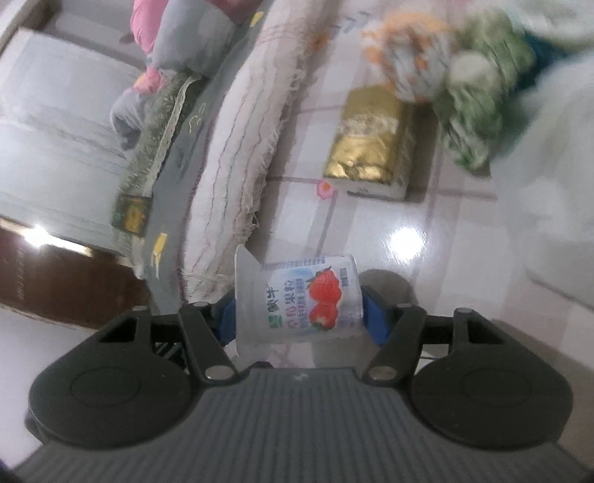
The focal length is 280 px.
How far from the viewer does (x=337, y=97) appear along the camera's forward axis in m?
0.250

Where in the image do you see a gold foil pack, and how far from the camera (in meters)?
(369, 145), 0.175 meters

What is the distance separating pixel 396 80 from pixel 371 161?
0.057 m

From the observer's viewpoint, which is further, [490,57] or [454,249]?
[454,249]

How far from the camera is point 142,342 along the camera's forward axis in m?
0.064

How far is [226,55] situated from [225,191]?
16.42 inches

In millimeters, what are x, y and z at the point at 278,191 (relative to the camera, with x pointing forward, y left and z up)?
(271, 23, 40)

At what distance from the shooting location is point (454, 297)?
140mm

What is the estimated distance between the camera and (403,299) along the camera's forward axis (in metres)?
0.163

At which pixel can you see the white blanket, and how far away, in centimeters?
(238, 149), 26.2 centimeters

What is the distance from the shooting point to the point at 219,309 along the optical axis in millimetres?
100

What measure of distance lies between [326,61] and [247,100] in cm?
10.3

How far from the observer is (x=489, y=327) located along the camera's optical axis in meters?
0.070

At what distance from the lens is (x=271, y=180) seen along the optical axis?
0.918 ft

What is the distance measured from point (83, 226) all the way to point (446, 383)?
112.41 inches

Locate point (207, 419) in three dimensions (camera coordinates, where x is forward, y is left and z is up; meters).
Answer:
(0.043, 0.018, -0.037)

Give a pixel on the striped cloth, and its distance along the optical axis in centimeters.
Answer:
[412, 56], 11.5 centimeters

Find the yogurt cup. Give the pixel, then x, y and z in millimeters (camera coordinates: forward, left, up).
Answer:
(297, 301), at (125, 2, -32)

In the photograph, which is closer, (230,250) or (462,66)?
(462,66)

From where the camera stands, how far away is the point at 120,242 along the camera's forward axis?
529 mm

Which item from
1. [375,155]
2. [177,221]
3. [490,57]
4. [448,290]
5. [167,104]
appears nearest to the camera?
[490,57]
